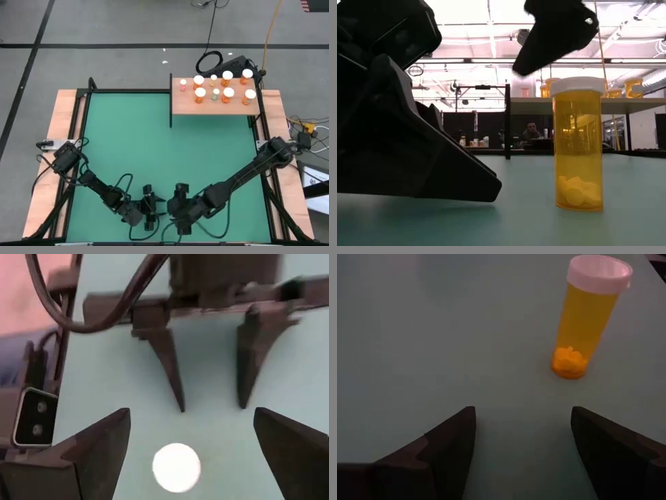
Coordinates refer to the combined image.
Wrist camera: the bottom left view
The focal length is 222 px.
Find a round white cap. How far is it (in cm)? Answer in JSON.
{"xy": [176, 466], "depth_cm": 12.6}
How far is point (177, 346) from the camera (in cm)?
21.3
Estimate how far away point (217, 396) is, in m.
0.196
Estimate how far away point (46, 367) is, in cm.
19.9
